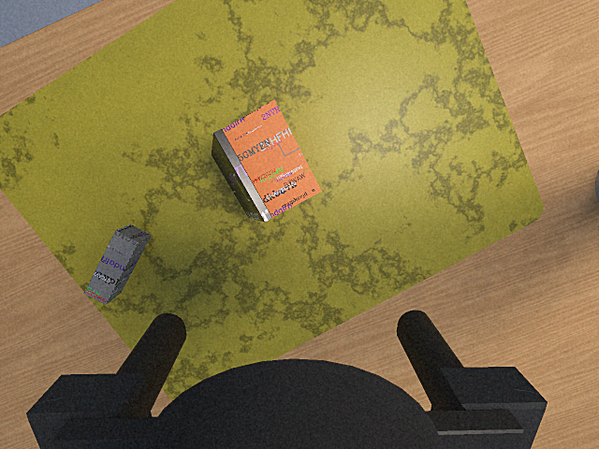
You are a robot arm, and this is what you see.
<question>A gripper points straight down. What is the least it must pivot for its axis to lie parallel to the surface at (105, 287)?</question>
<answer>90°</answer>
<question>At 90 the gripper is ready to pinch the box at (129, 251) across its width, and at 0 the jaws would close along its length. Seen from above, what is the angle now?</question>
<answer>58°</answer>
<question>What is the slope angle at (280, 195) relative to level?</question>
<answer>0°</answer>
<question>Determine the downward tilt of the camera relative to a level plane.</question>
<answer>78°</answer>
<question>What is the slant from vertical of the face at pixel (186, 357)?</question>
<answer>90°</answer>
